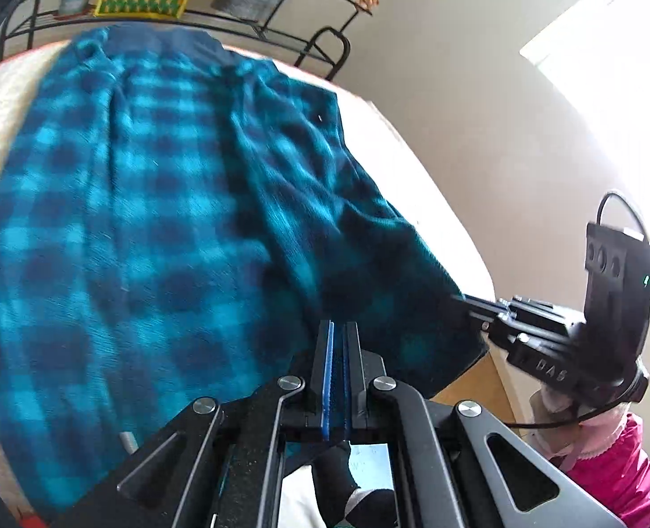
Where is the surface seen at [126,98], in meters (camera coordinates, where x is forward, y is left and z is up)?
(0.212, 0.234, 0.189)

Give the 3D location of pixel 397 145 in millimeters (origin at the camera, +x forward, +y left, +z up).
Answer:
(628, -179, 297)

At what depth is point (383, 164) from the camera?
0.509 m

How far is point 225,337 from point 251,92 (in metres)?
0.325

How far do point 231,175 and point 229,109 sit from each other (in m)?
0.118

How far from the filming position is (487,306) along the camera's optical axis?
0.512ft

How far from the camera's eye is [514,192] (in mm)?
867

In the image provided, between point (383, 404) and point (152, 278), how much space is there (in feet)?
0.569

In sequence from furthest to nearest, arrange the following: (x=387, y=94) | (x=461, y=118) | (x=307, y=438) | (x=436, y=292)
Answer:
(x=387, y=94) > (x=461, y=118) > (x=436, y=292) > (x=307, y=438)

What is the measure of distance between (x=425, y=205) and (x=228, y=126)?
0.409m

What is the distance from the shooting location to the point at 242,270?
0.691 feet

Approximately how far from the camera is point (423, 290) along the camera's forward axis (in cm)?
19.2

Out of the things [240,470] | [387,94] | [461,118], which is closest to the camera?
[240,470]

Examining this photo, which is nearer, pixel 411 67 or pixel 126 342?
pixel 126 342

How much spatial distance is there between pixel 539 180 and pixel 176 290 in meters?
1.150

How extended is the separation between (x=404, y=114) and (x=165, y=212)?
1.330 metres

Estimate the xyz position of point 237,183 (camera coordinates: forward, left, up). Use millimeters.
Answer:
(252, 87, 79)

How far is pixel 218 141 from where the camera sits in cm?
26.9

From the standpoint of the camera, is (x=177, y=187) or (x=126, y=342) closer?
(x=126, y=342)

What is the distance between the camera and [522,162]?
0.816 meters

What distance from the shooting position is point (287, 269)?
0.734ft

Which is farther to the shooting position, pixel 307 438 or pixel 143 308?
pixel 143 308

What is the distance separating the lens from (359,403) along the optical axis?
0.074m
